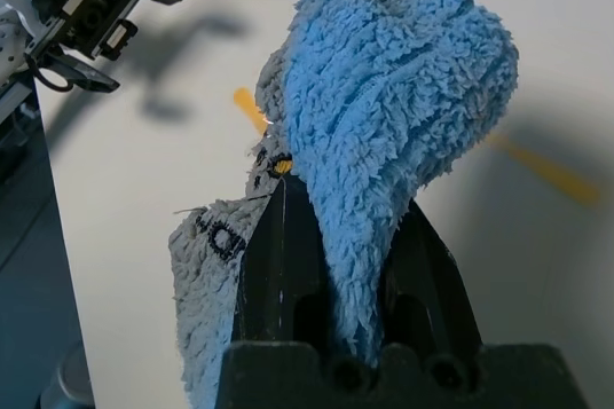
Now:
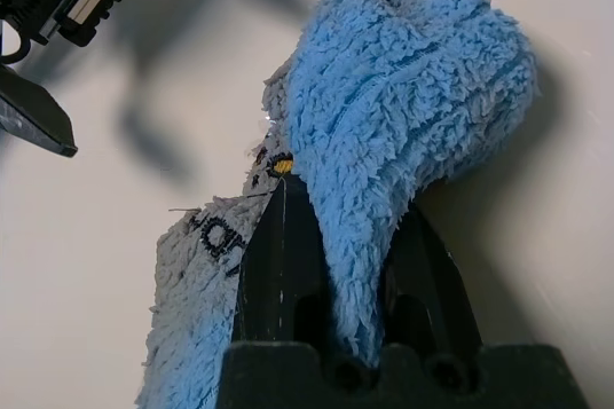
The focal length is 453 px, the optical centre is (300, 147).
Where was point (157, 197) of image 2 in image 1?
[169, 134]
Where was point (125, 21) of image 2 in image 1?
[139, 61]
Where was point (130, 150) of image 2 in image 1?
[150, 120]
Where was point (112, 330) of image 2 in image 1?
[149, 199]
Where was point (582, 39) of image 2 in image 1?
hidden
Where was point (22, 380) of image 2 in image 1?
[93, 246]
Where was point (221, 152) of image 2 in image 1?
[204, 103]
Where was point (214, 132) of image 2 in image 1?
[199, 96]
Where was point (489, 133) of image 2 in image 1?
on the gripper
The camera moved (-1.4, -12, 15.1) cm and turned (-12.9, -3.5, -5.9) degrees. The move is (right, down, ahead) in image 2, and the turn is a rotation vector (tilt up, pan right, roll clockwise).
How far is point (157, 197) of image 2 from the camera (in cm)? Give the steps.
Same point in image 1: (169, 134)
Lens distortion: small
Corrected for the turn = (169, 134) rotated by (12.9, 3.5, 5.9) degrees = (202, 18)
Parallax in y = 18 - 197 = -179 px
Pixels from centre = 18 - 147 = -129 px
Depth = (focal length · move down - pixels from centre · move ahead) / parallax = (453 · (-12) - (-129) · 15.1) / (-179) = (-5436 - (-1947.9)) / (-179) = -3488.1 / (-179) = 19.5 cm
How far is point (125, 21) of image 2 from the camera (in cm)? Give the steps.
Same point in image 1: (139, 61)
Lens distortion: small
Corrected for the turn = (139, 61) rotated by (12.9, 3.5, 5.9) degrees = (174, -64)
Parallax in y = -64 - 21 = -85 px
Pixels from centre = -64 - 147 = -211 px
Depth = (focal length · move down - pixels from centre · move ahead) / parallax = (453 · (-12) - (-211) · 15.1) / (-85) = (-5436 - (-3186.1)) / (-85) = -2249.9 / (-85) = 26.5 cm
